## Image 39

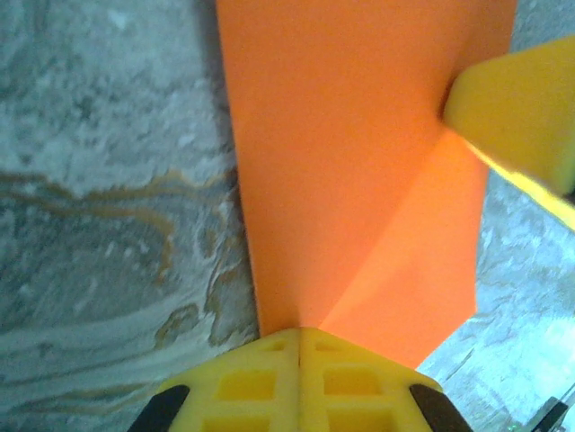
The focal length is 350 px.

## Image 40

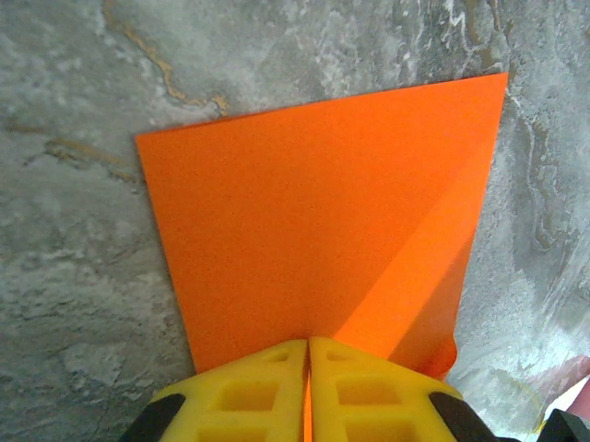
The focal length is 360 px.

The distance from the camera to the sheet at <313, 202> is 0.076 m.
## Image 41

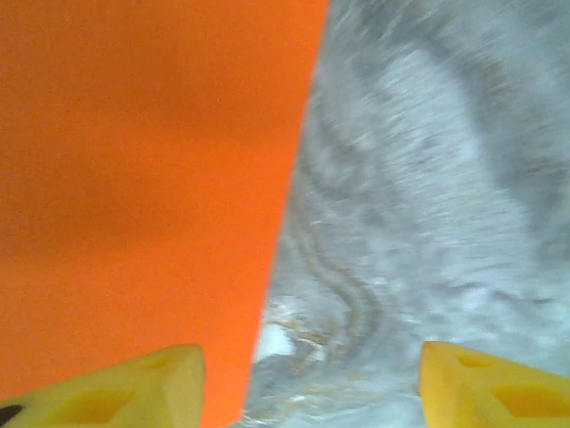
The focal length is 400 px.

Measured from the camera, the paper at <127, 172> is 0.125 m away.
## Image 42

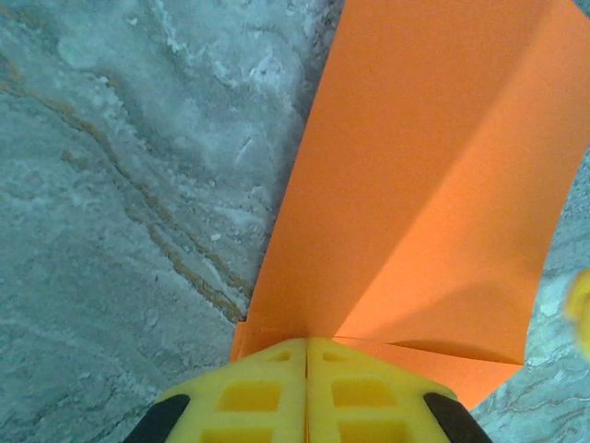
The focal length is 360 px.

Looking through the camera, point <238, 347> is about 0.088 m away.
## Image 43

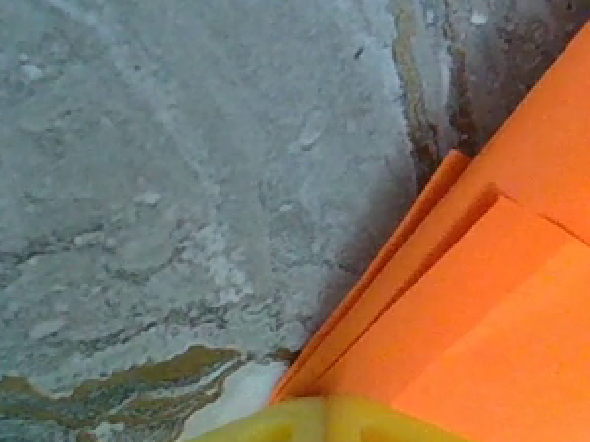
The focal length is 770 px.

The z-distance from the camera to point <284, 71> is 0.073 m.
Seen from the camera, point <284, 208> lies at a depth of 0.080 m.
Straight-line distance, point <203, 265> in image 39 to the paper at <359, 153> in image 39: 0.043 m.
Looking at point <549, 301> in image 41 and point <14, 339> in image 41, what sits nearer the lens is point <14, 339> in image 41.
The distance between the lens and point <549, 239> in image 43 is 0.093 m.
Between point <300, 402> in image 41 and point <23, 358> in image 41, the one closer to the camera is point <23, 358> in image 41.
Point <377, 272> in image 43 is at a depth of 0.089 m.
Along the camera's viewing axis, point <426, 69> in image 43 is 0.080 m out.
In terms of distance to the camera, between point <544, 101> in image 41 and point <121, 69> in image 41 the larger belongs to point <544, 101> in image 41.
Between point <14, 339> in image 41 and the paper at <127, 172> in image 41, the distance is 0.057 m.
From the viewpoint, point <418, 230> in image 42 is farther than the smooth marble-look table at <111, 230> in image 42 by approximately 0.027 m.
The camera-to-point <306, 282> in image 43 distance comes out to 0.085 m.
